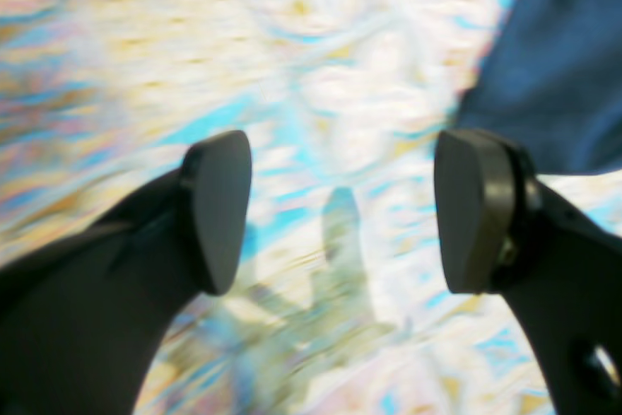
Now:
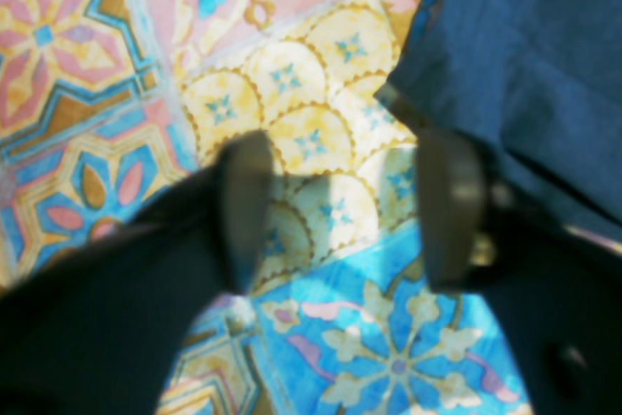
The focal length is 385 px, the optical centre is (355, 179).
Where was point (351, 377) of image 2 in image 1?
hidden
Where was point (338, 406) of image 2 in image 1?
hidden
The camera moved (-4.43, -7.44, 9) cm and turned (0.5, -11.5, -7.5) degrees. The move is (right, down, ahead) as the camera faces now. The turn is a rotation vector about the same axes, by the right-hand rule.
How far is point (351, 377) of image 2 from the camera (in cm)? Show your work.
Same point in image 1: hidden, so can't triangulate
Depth ≈ 14.4 cm
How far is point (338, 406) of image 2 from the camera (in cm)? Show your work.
Same point in image 1: hidden, so can't triangulate
Depth ≈ 14.4 cm
